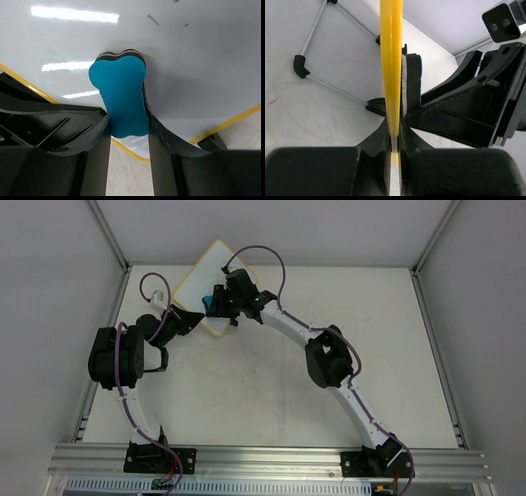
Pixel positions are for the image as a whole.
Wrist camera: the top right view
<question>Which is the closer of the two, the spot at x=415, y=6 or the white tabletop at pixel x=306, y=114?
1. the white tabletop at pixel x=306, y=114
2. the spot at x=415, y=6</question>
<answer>1</answer>
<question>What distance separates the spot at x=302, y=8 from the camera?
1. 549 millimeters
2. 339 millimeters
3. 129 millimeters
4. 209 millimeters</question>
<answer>4</answer>
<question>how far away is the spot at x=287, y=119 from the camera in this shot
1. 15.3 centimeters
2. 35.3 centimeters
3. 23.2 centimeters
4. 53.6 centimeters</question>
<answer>1</answer>
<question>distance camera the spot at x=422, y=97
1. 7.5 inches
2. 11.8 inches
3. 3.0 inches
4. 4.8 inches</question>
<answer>1</answer>
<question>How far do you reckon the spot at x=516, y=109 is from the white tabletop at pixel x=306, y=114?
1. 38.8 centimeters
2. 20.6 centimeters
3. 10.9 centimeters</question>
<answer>2</answer>
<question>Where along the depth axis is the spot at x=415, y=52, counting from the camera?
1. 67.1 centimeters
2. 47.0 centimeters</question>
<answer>2</answer>
